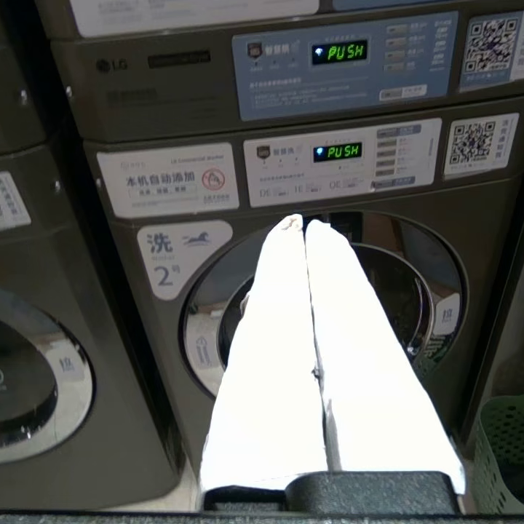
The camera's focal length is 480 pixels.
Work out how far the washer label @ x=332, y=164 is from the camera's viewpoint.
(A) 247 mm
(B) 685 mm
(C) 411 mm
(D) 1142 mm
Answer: B
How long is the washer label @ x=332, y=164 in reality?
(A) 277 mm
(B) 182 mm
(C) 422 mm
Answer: A
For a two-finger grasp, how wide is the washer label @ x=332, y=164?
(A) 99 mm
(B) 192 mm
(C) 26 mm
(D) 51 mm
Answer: A
